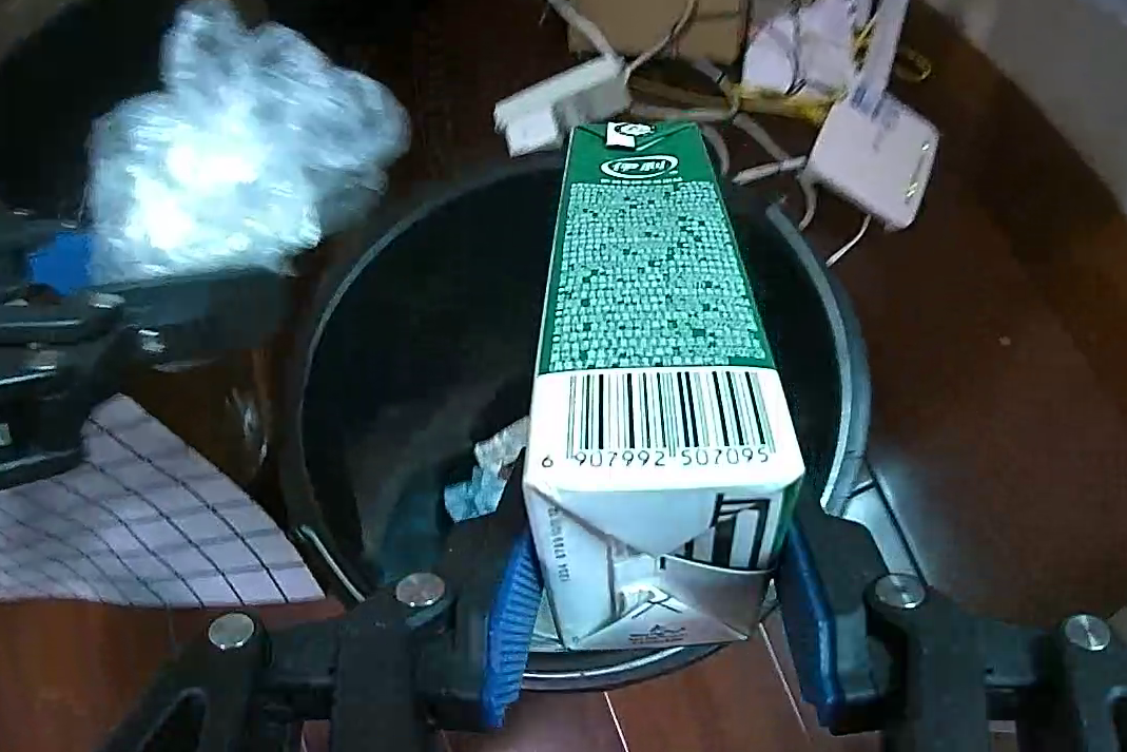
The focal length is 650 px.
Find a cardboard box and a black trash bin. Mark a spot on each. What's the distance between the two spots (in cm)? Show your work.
Cardboard box: at (661, 460), depth ≈ 8.2 cm
Black trash bin: at (415, 351), depth ≈ 33.9 cm
Difference in the image plane ≈ 13.3 cm
Depth difference = 33.9 - 8.2 = 25.7 cm
Straight-line distance = sqrt(difference in the image plane^2 + depth difference^2) = sqrt(13.3^2 + 25.7^2) = 28.9 cm
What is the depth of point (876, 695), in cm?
6.4
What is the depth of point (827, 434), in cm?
24.1
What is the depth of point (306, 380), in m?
0.247
